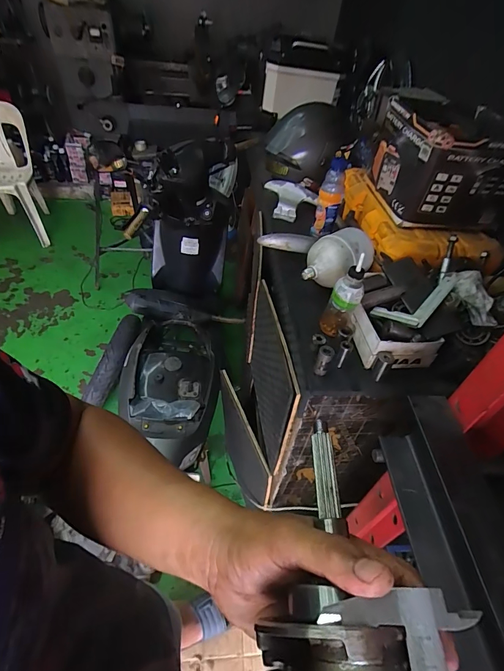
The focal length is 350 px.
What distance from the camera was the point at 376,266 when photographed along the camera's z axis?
2.758ft

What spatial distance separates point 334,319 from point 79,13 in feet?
6.617

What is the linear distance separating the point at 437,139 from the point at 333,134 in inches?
17.31

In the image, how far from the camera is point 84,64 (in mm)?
2010

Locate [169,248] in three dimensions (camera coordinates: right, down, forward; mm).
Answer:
(-397, -421, 1703)

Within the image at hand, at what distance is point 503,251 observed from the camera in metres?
0.841

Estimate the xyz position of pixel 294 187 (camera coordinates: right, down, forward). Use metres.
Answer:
(0.134, -0.466, 1.115)

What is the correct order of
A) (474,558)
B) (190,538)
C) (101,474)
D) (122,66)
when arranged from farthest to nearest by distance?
(122,66) > (474,558) > (101,474) > (190,538)

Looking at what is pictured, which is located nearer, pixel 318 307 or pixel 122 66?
pixel 318 307

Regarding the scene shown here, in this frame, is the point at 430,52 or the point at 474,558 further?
the point at 430,52

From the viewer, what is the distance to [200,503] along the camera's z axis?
0.888 feet

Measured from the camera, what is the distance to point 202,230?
1576 millimetres

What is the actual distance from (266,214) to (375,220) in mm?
492

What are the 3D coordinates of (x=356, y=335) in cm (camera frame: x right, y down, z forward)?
(21.7, -0.1, 73.1)

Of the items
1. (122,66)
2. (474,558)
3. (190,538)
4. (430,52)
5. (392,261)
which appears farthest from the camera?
(122,66)

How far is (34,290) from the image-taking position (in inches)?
83.29

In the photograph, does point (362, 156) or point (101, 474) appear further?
point (362, 156)

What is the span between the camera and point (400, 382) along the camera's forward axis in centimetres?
68.6

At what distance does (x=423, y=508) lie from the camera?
0.490m

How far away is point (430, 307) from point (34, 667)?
2.416 feet

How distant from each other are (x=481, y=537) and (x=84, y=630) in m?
0.370

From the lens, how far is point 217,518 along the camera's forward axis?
0.254m

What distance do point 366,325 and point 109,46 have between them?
2456mm
